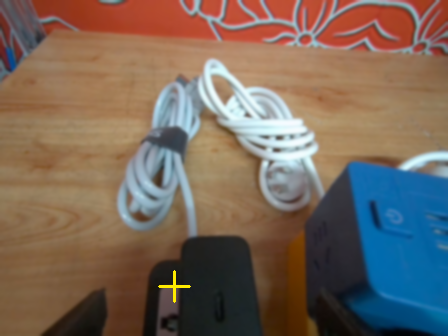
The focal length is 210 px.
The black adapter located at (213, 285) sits 74 millimetres from the camera.
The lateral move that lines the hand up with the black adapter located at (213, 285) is 2 millimetres right.
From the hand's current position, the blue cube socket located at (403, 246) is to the right.
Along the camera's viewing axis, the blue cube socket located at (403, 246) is 77 millimetres out.
